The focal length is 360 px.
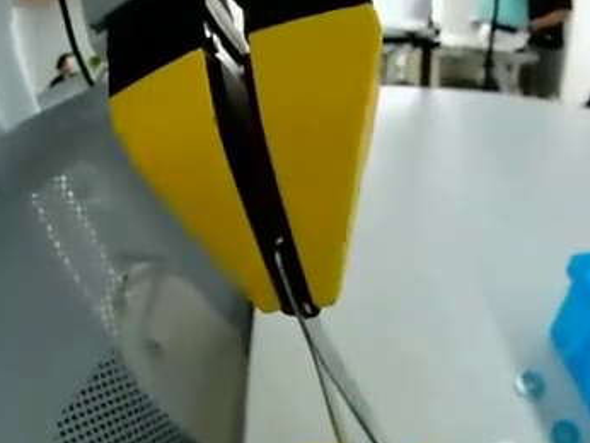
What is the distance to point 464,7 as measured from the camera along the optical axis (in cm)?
326.1

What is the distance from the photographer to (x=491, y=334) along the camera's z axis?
17.3cm

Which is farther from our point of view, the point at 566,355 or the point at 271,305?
the point at 566,355

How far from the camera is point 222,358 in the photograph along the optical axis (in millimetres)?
201

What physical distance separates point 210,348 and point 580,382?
0.209m

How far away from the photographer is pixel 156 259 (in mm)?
196

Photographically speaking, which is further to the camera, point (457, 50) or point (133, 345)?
point (457, 50)

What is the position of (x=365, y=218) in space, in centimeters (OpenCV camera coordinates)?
(5.6, -0.2, 28.5)

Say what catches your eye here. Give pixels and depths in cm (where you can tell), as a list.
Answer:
- table (476, 208): 28.3 cm
- tweezers (331, 379)

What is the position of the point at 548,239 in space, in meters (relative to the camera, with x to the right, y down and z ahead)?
(0.199, 0.009, 0.237)

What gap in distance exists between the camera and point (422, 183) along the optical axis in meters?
0.329

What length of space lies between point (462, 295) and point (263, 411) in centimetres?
13.7

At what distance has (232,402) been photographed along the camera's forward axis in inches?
7.26

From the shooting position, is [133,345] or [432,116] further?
[432,116]

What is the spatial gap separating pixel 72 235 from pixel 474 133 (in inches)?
18.66

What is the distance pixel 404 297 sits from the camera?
0.682ft

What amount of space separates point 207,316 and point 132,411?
3.10 inches

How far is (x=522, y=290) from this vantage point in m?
0.197
